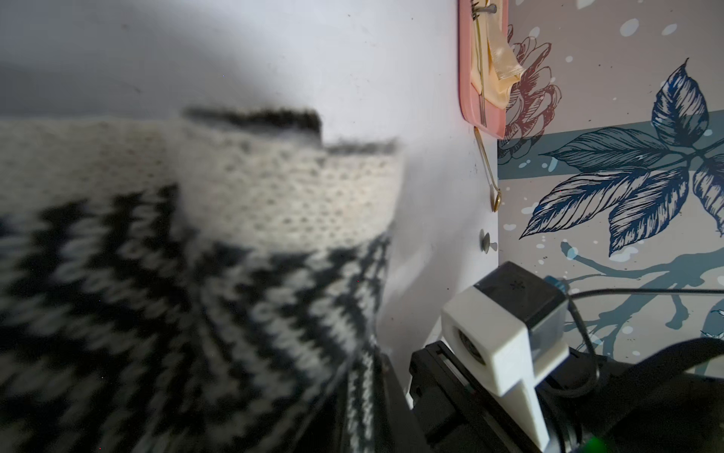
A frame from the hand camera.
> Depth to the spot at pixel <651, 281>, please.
About 51.2 centimetres
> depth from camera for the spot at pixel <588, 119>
About 50.3 centimetres
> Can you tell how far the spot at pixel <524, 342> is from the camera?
About 11.0 centimetres
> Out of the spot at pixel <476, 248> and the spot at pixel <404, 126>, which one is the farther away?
The spot at pixel <476, 248>
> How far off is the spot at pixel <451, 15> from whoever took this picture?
About 27.6 centimetres
